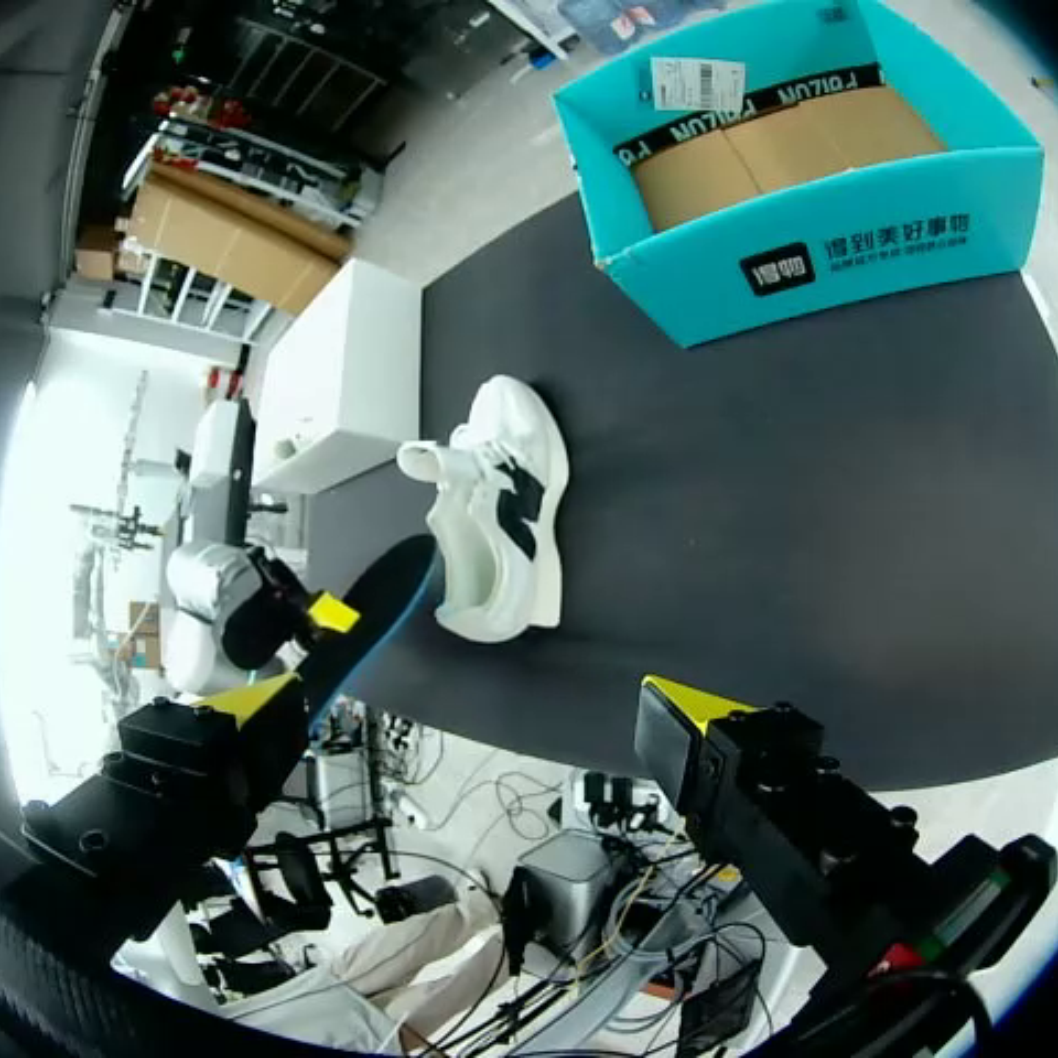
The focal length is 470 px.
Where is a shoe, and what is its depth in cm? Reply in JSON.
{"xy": [494, 519], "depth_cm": 43.2}
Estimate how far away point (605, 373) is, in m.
0.47
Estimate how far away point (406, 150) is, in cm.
272.5
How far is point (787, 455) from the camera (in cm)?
32.2
